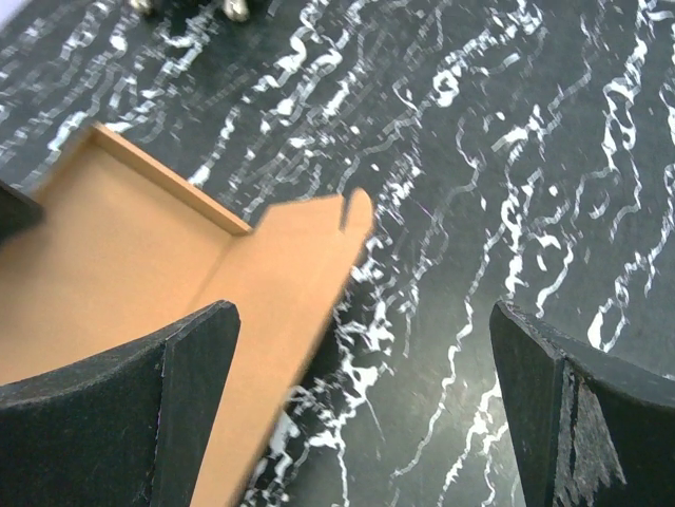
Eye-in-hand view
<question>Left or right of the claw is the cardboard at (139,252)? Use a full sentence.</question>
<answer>With the gripper as reference, the cardboard at (139,252) sits to the left.</answer>
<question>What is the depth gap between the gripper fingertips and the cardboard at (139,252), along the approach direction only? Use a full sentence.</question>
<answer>The axial distance from the jaws to the cardboard at (139,252) is 0.142m.</answer>
